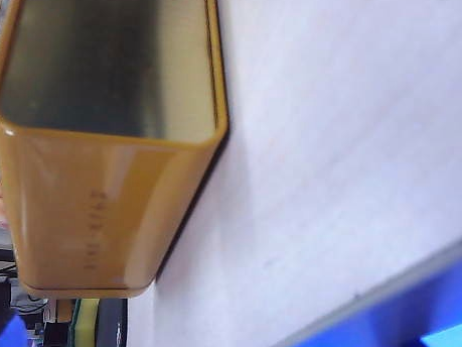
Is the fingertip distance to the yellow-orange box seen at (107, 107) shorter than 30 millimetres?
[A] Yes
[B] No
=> [B]
